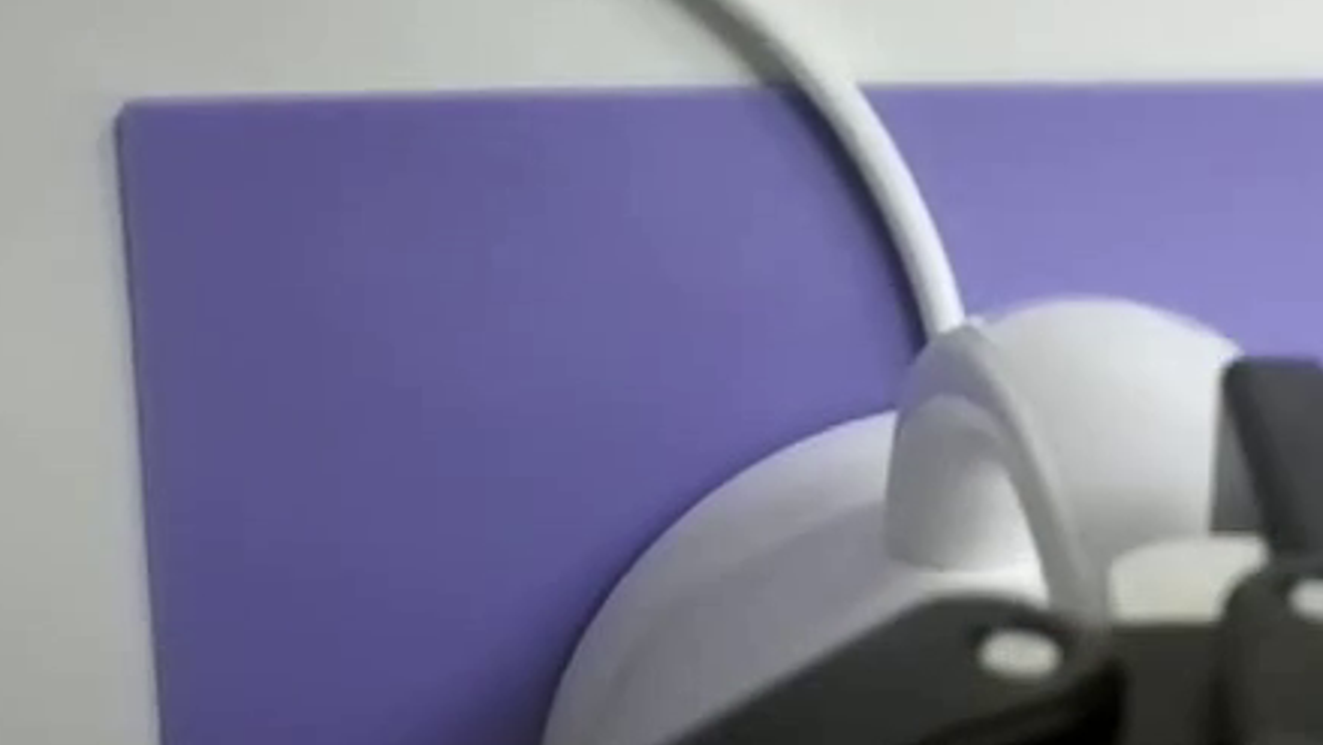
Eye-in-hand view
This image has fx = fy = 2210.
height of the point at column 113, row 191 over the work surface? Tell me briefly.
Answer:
Measured up from the work surface, the point at column 113, row 191 is at 0.0 centimetres.
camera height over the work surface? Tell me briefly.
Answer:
The lens's height over the work surface is 32.2 centimetres.
